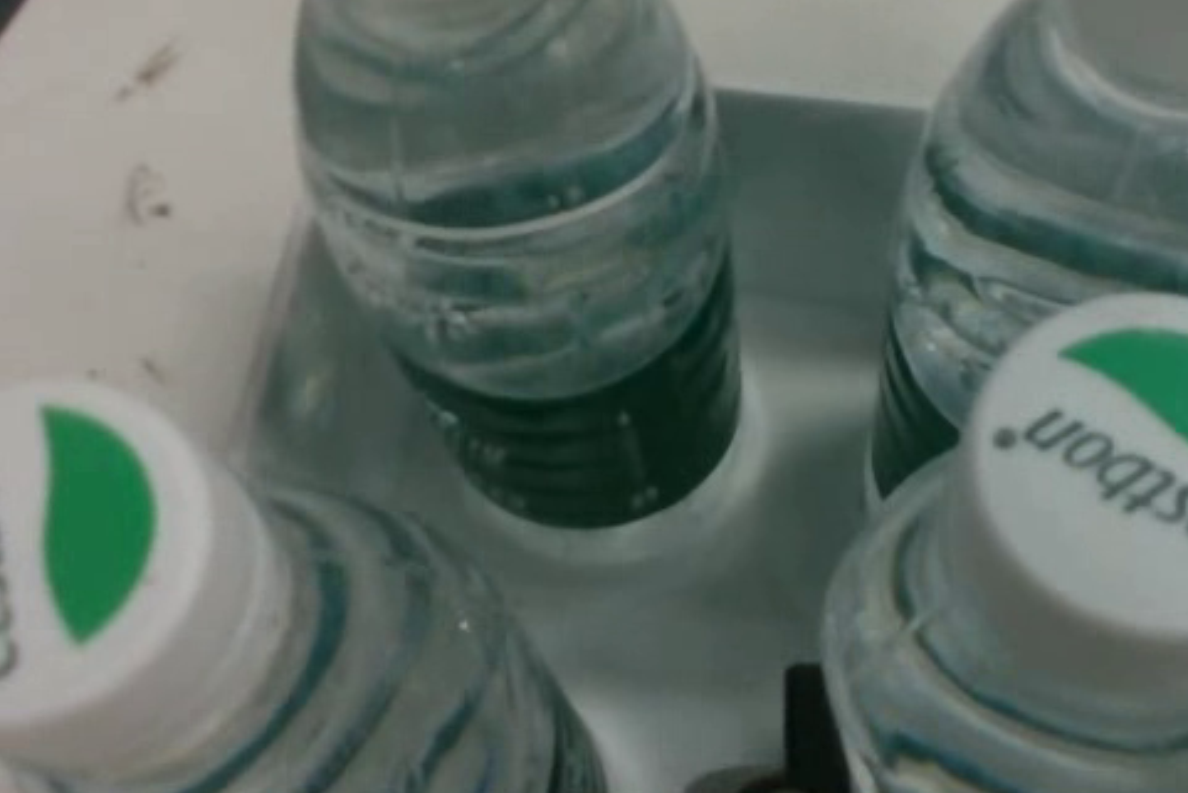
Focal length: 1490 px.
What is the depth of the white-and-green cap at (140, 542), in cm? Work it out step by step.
Actual size: about 3.2 cm
Edge pixels: (140, 403), (140, 762)
Size in pixels = 762 - 403 = 359 px
Distance = focal length * actual size / size in pixels = 1490 * 3.2 / 359 = 13.3 cm
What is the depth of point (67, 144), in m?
0.358
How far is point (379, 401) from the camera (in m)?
0.304
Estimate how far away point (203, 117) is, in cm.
36.0
